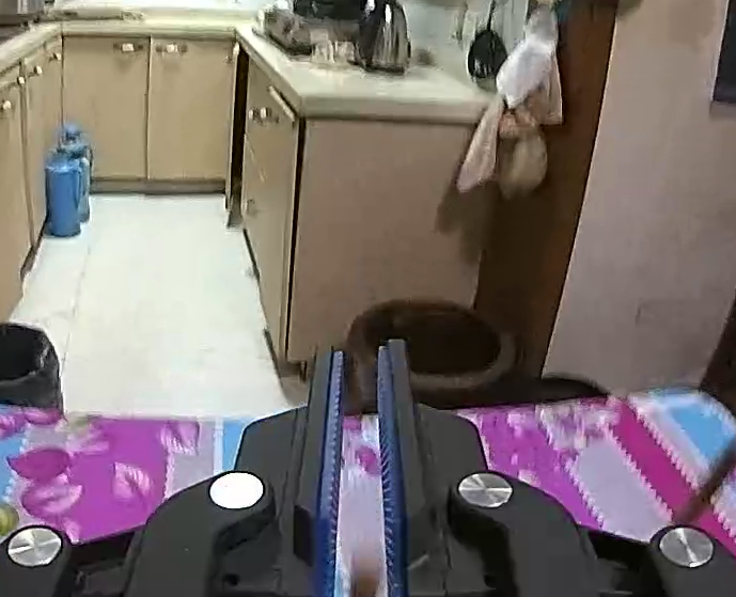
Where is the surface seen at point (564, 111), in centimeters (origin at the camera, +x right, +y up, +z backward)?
(44.3, 40.7, -138.3)

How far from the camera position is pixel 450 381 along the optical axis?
1.42 m

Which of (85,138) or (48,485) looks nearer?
(48,485)

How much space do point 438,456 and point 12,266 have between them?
210.8 cm

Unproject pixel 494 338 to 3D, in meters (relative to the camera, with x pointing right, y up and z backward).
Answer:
(0.306, -0.101, -1.590)

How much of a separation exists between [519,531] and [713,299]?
6.431ft

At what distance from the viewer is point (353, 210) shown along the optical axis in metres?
1.60

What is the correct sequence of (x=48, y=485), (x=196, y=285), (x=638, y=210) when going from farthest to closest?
(x=196, y=285) > (x=638, y=210) > (x=48, y=485)

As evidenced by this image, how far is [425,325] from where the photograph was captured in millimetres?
1706

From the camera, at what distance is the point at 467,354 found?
165.8 cm

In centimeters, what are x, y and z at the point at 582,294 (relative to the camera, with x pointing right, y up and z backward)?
(52.4, 0.0, -155.5)

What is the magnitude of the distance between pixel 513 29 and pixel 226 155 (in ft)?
5.68

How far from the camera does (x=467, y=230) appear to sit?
1.73m

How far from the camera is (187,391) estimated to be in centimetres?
174.1

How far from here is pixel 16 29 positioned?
7.177 ft

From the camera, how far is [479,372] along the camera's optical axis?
1.47 meters

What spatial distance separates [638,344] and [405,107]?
91.8 centimetres

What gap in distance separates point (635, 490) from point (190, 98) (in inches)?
104.25

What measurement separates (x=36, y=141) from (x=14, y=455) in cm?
207.0

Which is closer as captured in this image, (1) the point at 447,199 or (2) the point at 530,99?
(2) the point at 530,99

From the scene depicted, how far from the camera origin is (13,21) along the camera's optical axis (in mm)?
2231

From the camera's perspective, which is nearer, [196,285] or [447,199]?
[447,199]

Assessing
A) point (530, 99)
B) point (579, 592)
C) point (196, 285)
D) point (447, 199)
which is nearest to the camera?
point (579, 592)
